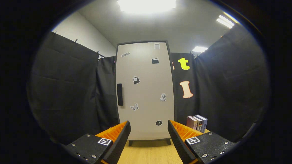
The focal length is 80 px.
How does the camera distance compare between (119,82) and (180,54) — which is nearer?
(119,82)

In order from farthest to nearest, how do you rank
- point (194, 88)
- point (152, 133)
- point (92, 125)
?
point (194, 88) → point (92, 125) → point (152, 133)

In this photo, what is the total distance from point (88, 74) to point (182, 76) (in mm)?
1373

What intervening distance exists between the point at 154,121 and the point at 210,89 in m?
0.96

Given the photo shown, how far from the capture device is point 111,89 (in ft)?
3.33

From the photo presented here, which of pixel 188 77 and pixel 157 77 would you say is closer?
pixel 157 77

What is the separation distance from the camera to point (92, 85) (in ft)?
3.12

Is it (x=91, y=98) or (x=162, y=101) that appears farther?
(x=91, y=98)

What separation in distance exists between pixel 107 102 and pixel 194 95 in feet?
4.12

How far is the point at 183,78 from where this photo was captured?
110.5 cm

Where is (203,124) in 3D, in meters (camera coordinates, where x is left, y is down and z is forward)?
(-0.401, 0.344, 0.369)

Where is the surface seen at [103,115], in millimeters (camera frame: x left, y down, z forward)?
(596, 514, 891)

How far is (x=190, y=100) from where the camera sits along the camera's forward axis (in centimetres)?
102.6

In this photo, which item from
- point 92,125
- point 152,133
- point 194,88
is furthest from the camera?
point 194,88

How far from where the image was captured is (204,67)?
0.93 m

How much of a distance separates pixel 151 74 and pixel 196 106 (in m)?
1.03

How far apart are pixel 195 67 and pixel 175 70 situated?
0.35 metres

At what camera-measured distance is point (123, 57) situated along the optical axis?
18.37 inches

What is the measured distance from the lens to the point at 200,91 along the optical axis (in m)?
0.96

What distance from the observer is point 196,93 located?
102.4 centimetres

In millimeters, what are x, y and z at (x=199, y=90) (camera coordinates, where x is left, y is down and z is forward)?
(-796, 143, 992)

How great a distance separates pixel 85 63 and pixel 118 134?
119.0 centimetres

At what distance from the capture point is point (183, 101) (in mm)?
1049
